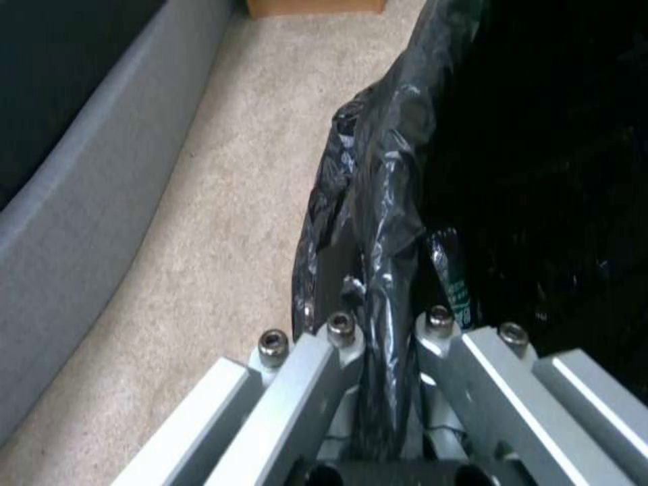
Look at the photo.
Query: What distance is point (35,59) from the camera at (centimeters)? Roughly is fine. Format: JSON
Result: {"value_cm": 46}
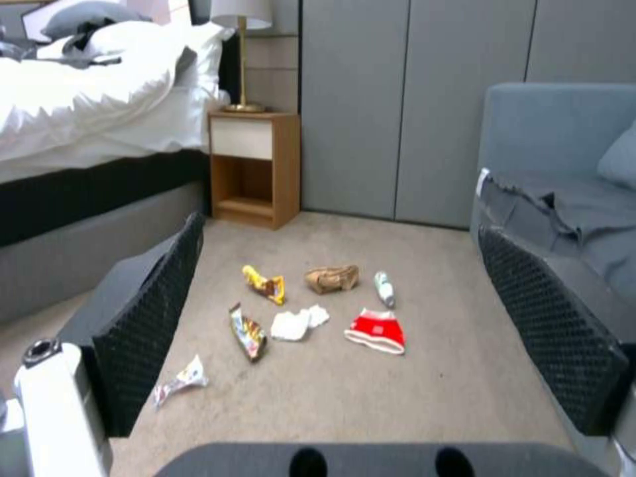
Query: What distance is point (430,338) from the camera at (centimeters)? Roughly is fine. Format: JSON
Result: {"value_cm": 91}
